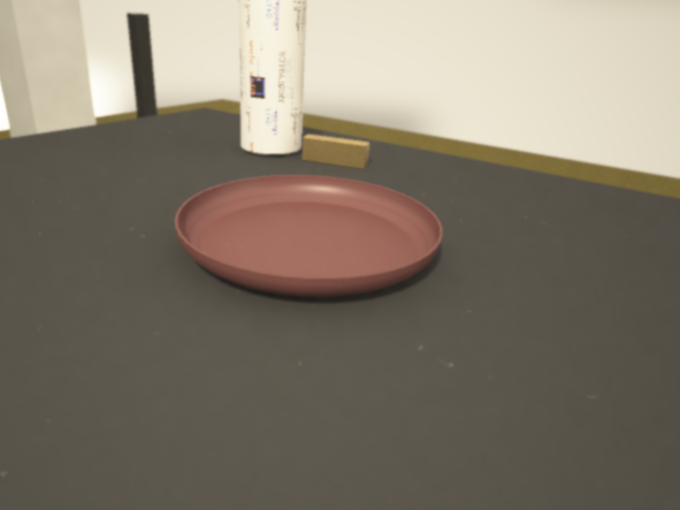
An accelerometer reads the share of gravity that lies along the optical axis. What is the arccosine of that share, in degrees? 63°
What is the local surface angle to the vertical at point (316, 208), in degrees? 90°
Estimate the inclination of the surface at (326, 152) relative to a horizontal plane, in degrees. 90°
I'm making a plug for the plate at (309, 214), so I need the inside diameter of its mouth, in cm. 13.2 centimeters
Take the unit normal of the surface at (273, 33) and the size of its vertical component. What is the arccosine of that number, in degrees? 90°
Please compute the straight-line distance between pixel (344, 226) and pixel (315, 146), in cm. 14.2 centimeters
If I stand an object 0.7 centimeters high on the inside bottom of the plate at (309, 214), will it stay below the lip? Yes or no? Yes
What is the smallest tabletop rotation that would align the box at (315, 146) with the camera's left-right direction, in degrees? 18°
